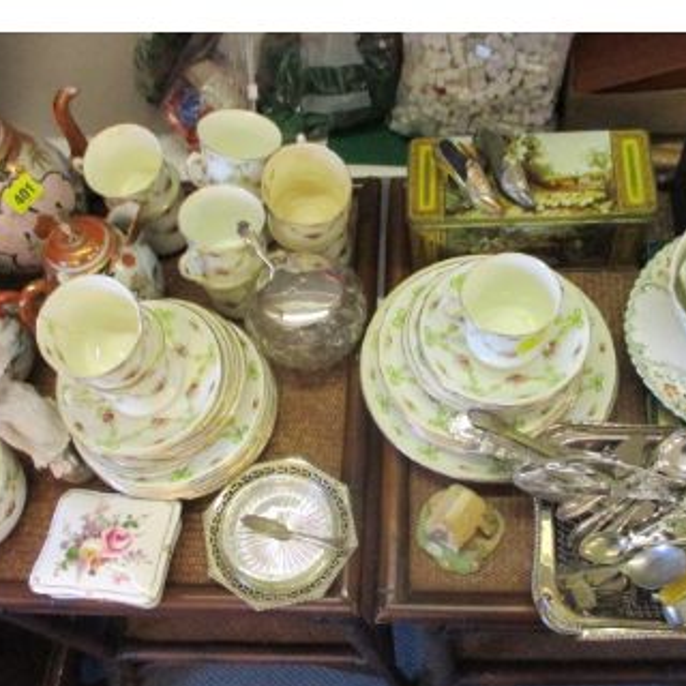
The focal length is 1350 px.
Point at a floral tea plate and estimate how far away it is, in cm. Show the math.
Location: (436, 416)
Endpoints: (361, 386), (616, 393)
Apparent size = √((616 − 361)² + (393 − 386)²) = 255 px
Physical size ≈ 24.1 cm
Distance = focal length × physical size / apparent size = 1350 × 24.1 / 255 = 127.6 cm
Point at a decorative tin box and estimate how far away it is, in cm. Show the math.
Location: (564, 196)
Endpoints: (408, 215), (654, 191)
Apparent size = √((654 − 408)² + (215 − 191)²) = 247 px
Physical size ≈ 25.0 cm
Distance = focal length × physical size / apparent size = 1350 × 25.0 / 247 = 136.6 cm
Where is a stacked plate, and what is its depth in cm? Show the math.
Location: (461, 380)
Endpoints: (361, 371), (616, 374)
Apparent size = √((616 − 361)² + (374 − 371)²) = 255 px
Physical size ≈ 23.7 cm
Distance = focal length × physical size / apparent size = 1350 × 23.7 / 255 = 125.5 cm
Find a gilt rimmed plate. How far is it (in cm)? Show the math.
Location: (215, 455)
Endpoints: (133, 496), (275, 393)
Apparent size = √((275 − 133)² + (496 − 393)²) = 175 px
Physical size ≈ 16.5 cm
Distance = focal length × physical size / apparent size = 1350 × 16.5 / 175 = 127.3 cm
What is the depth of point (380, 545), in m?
1.283
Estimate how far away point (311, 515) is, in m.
1.287
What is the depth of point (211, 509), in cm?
127.6
